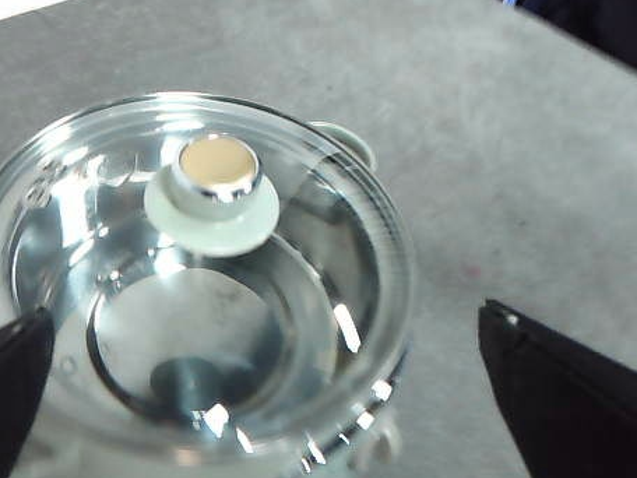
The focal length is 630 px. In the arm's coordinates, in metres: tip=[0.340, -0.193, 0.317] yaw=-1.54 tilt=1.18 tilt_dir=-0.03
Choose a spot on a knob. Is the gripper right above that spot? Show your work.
Knob: pixel (211, 194)
Where the gripper would land: below the picture
Offset right in the picture ≈ -0.014 m
Offset up in the picture ≈ 0.145 m
Picture right, in the arm's axes = (cos(yaw), sin(yaw)) = (cos(-1.54), sin(-1.54)) = (0.031, -1.000)
Picture up, in the arm's axes = (-sin(yaw), cos(yaw)) = (1.000, 0.031)
Move = offset right × picture right + offset up × picture up = -0.014 × (0.031, -1.000) + 0.145 × (1.000, 0.031) = (0.145, 0.018) m
New position = tip + move = (0.340, -0.193) + (0.145, 0.018) = (0.485, -0.175) m
Distance to move = √(0.145² + 0.018²) = 0.146 m
Lined up (within 0.02 m)? 0.146 ≥ 0.02, so no
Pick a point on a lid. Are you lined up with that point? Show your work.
Lid: pixel (77, 224)
Where the gripper would land: below the picture
Offset right in the picture ≈ -0.092 m
Offset up in the picture ≈ 0.195 m
Picture right, in the arm's axes = (cos(yaw), sin(yaw)) = (cos(-1.54), sin(-1.54)) = (0.031, -1.000)
Picture up, in the arm's axes = (-sin(yaw), cos(yaw)) = (1.000, 0.031)
Move = offset right × picture right + offset up × picture up = -0.092 × (0.031, -1.000) + 0.195 × (1.000, 0.031) = (0.192, 0.098) m
New position = tip + move = (0.340, -0.193) + (0.192, 0.098) = (0.532, -0.095) m
Distance to move = √(0.192² + 0.098²) = 0.216 m
Lined up (within 0.02 m)? 0.216 ≥ 0.02, so no
